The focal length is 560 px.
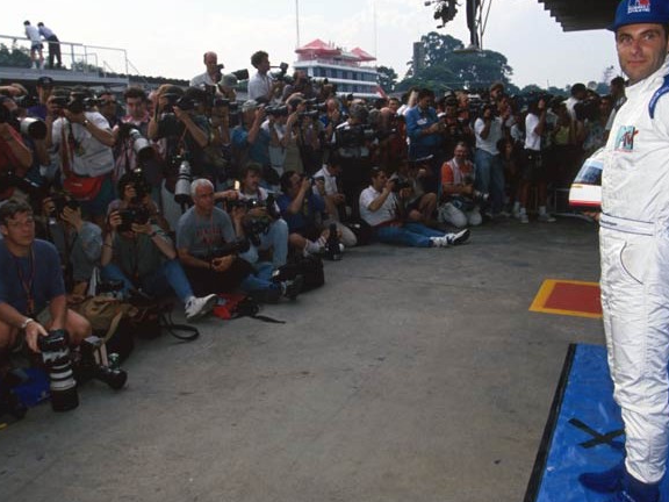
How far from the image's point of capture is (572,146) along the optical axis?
9.05 m

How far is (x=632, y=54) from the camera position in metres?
2.32

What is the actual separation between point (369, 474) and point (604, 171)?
1.77m

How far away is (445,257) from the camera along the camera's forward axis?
22.7 feet

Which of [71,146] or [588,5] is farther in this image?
[588,5]

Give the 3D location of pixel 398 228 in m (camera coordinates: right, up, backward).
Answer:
(0.88, 0.31, -7.61)

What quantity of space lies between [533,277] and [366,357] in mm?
2714

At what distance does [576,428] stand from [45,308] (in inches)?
138

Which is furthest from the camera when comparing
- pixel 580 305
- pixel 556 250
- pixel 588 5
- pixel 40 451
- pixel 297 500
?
pixel 588 5

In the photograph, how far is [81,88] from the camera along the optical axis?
5.30 meters

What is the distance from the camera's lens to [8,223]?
12.0 feet

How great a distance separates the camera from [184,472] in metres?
2.80

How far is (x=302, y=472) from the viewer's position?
276 centimetres

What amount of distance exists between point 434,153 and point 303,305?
4524 millimetres

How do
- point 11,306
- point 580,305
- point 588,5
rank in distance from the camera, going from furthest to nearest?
point 588,5, point 580,305, point 11,306

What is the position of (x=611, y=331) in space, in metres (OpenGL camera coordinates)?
(1.17, -0.34, -2.35)

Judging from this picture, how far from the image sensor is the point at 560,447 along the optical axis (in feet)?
9.40

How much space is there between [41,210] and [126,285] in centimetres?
91

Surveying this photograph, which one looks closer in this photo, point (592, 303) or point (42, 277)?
point (42, 277)

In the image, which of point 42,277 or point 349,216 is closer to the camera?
point 42,277

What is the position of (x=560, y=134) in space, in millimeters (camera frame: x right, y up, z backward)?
(3599, 1859, -8884)

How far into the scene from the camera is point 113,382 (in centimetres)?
369

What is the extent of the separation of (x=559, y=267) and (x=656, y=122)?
4.40 m
